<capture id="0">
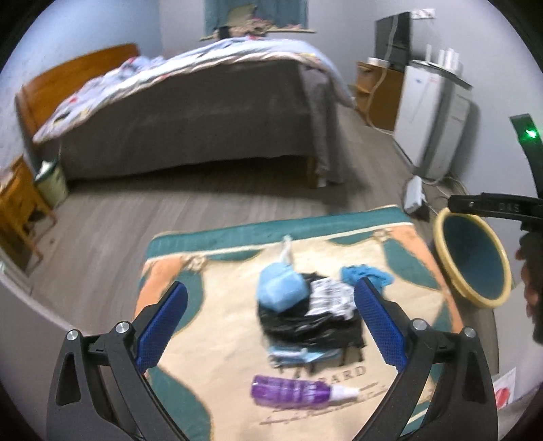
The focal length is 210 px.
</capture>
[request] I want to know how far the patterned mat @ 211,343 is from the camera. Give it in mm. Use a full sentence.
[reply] The z-distance from the camera to the patterned mat @ 211,343 is 236 mm.
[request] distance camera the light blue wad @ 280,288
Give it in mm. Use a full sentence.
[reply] The range from the camera to the light blue wad @ 280,288 is 230 mm.
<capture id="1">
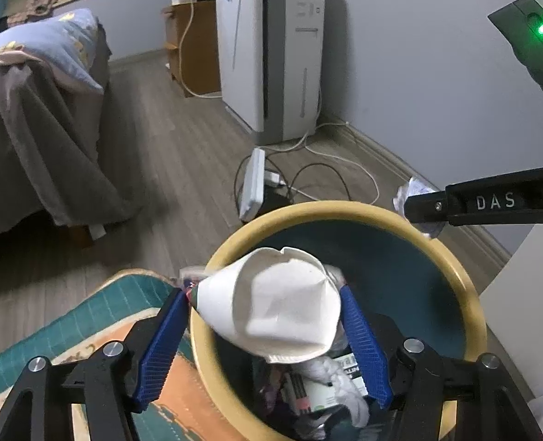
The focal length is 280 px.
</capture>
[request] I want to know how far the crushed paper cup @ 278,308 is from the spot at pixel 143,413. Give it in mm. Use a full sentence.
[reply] A string stretched from the crushed paper cup @ 278,308 to the spot at pixel 143,413 would measure 162 mm.
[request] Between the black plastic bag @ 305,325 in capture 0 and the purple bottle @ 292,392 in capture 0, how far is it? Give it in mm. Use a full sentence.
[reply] Taking depth into account, the purple bottle @ 292,392 in capture 0 and the black plastic bag @ 305,325 in capture 0 are 81 mm apart.
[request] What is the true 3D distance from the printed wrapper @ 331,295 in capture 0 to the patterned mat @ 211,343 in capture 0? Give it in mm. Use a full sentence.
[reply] The 3D distance between the printed wrapper @ 331,295 in capture 0 and the patterned mat @ 211,343 in capture 0 comes to 169 mm.
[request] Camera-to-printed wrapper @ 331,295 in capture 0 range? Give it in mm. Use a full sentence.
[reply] Judging by eye, the printed wrapper @ 331,295 in capture 0 is 243 mm from the camera.
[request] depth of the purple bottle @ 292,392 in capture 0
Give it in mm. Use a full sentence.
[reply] The distance between the lens and the purple bottle @ 292,392 in capture 0 is 171 mm.
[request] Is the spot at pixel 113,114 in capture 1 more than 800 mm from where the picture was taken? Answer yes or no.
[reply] yes
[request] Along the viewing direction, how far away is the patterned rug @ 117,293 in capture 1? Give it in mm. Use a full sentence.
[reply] The distance from the camera to the patterned rug @ 117,293 in capture 1 is 242 mm.
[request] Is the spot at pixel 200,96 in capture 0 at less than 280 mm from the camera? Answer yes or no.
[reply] no
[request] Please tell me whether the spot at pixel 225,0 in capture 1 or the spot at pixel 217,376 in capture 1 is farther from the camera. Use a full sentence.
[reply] Between the spot at pixel 225,0 in capture 1 and the spot at pixel 217,376 in capture 1, the object deeper in the scene is the spot at pixel 225,0 in capture 1.
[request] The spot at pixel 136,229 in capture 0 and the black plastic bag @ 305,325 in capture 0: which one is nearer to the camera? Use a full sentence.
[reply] From the camera's viewpoint, the closer of the spot at pixel 136,229 in capture 0 and the black plastic bag @ 305,325 in capture 0 is the black plastic bag @ 305,325 in capture 0.
